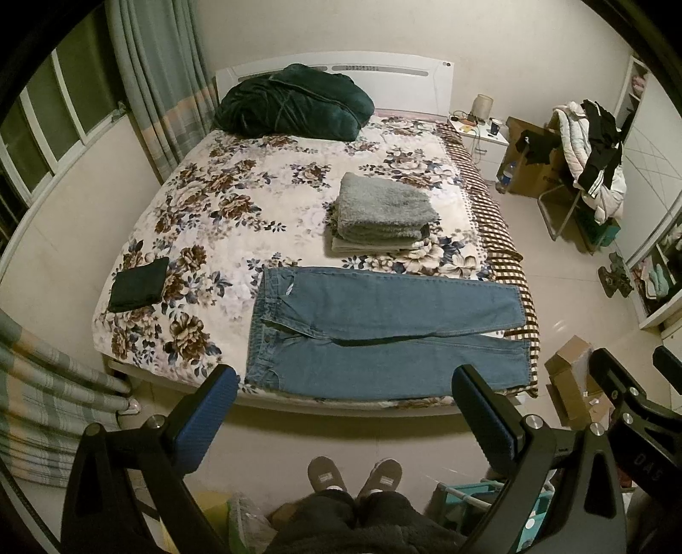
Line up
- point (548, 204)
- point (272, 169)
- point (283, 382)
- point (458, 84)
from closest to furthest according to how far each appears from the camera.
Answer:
point (283, 382) → point (272, 169) → point (458, 84) → point (548, 204)

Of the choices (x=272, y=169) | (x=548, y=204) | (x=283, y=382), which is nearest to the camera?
(x=283, y=382)

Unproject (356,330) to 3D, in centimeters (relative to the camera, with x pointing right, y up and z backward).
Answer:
(2.8, -11.6, -71.1)

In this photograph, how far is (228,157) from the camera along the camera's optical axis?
1184 millimetres

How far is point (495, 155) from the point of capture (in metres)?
1.581

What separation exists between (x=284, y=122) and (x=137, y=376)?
56.94 inches

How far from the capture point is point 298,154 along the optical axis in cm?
117.8

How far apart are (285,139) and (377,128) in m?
0.561

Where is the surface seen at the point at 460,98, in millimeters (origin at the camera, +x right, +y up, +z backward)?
(910, 1507, -1505)

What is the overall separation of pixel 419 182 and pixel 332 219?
457 mm

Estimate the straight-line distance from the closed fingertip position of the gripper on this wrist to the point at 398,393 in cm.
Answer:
57.3

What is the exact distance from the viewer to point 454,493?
2.259ft

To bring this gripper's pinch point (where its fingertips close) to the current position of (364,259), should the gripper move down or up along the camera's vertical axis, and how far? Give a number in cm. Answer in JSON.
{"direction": "up", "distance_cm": 12.7}

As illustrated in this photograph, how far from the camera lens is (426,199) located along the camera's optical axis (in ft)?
2.558

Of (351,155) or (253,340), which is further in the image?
(351,155)

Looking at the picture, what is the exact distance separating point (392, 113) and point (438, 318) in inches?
62.52

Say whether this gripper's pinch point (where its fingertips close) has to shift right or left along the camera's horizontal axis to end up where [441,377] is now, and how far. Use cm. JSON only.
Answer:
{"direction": "right", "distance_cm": 26.2}

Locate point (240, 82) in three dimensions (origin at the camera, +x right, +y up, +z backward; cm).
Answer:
(-81.7, 159.7, -142.2)

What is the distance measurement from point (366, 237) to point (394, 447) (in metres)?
0.829

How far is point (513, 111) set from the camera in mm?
1489

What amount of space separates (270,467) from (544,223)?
2469 millimetres

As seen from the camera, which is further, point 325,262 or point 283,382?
point 325,262

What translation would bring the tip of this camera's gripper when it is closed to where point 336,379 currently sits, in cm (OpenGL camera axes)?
(-2.4, -20.3, -52.1)

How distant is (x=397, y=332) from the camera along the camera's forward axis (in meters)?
0.703

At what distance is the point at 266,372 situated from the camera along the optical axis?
0.660m

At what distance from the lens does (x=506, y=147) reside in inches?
59.36

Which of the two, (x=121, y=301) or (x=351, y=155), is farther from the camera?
(x=351, y=155)
